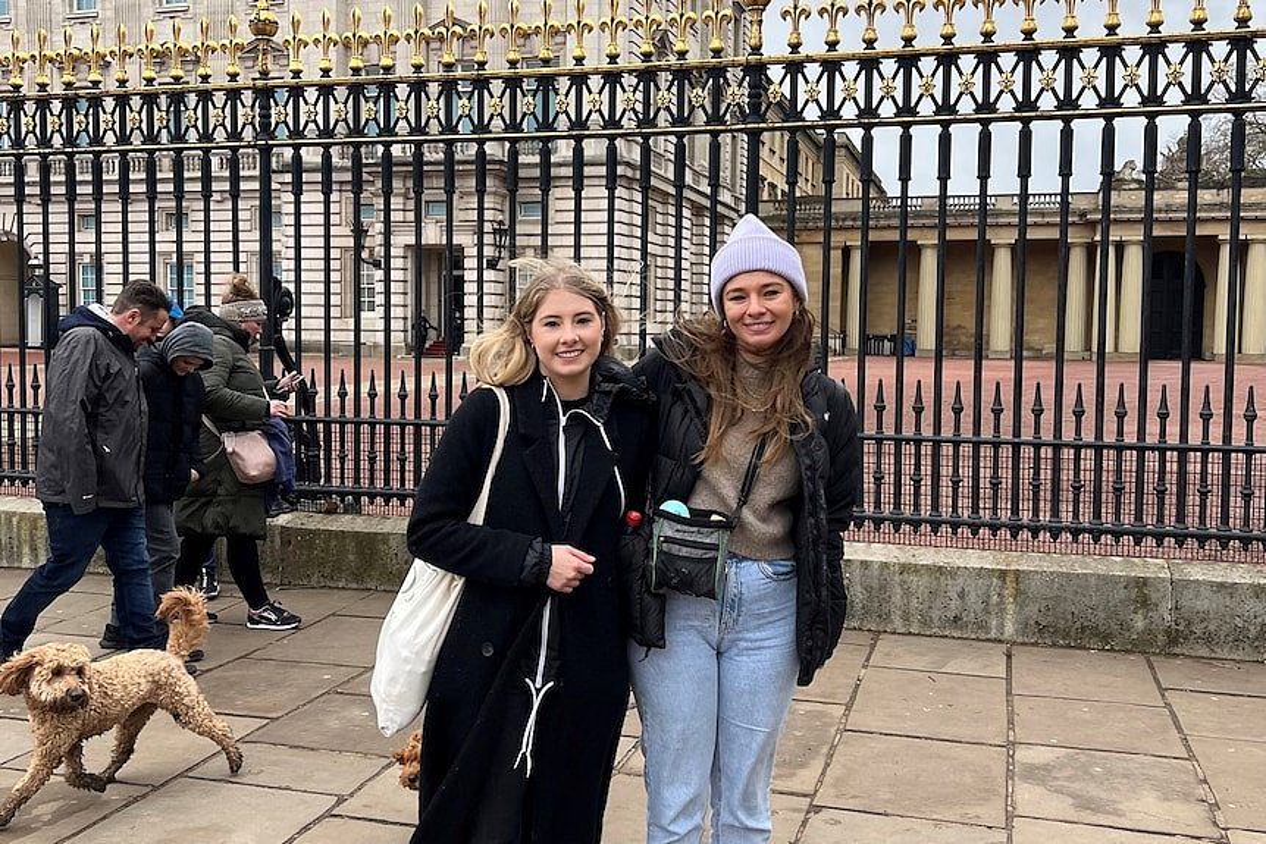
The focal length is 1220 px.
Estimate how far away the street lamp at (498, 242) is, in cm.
907.0
